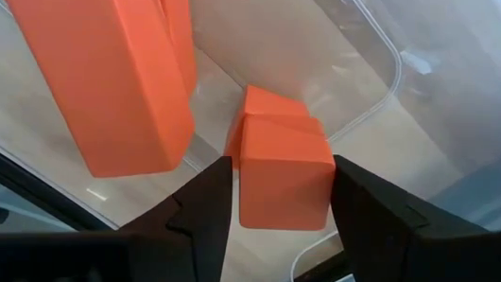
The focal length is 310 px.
With respect to the gripper tips, the lateral displacement of the red-orange block at (85,9) is 2 inches left.
The scene depth at the red-orange block at (85,9) is 3 inches.
